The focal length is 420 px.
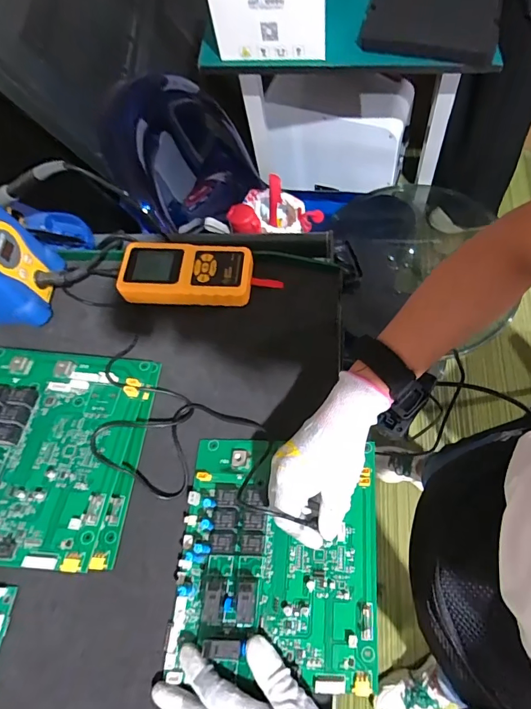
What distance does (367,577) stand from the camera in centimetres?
34.2

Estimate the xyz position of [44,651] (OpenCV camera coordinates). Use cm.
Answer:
(-18.1, 25.3, 37.2)

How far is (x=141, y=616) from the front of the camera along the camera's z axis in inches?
14.48

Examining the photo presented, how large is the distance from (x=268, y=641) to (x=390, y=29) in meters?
1.028

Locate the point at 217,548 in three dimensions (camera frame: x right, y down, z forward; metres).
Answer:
(-0.038, 0.172, 0.367)

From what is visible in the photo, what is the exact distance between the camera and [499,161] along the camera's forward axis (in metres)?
1.174

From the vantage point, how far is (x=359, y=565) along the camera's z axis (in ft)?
1.138

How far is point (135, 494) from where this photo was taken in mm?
416

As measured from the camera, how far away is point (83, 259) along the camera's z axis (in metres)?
0.566

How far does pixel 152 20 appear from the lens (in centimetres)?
116.7

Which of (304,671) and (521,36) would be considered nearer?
(304,671)

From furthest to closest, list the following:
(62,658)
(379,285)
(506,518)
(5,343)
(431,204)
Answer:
1. (431,204)
2. (379,285)
3. (5,343)
4. (62,658)
5. (506,518)

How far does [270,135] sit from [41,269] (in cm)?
82.5

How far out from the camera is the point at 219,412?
44.1 cm

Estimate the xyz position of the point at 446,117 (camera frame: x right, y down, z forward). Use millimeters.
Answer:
(424, -540, 943)

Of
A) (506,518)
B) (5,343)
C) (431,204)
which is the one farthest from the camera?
(431,204)

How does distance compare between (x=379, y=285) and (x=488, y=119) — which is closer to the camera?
(x=379, y=285)

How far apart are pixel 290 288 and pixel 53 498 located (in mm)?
314

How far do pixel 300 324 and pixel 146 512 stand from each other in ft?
0.805

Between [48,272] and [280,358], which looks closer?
[280,358]

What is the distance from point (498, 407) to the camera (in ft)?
3.839

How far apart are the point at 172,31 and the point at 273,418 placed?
1.213 metres

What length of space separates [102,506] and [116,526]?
1.18 inches
